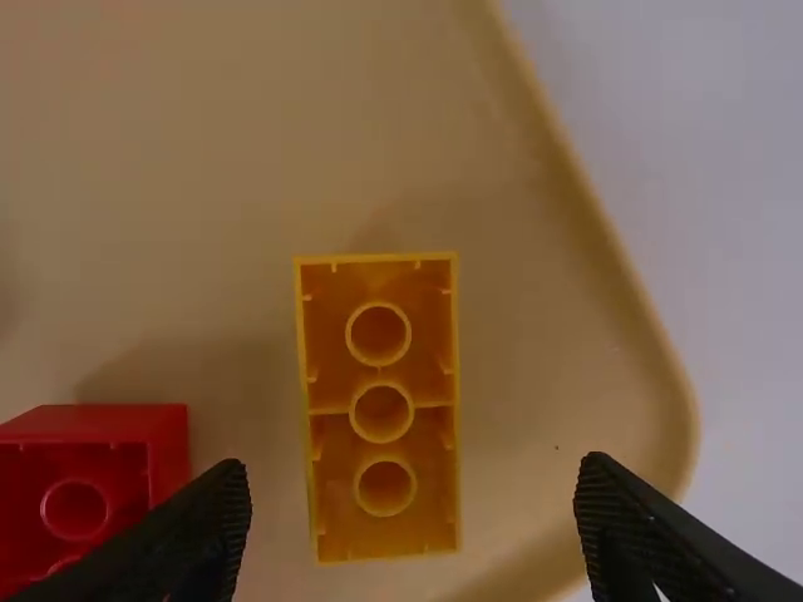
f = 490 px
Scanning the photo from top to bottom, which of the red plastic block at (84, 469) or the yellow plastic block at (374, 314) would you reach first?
The yellow plastic block
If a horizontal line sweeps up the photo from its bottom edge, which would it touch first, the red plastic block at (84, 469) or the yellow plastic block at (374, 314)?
The red plastic block
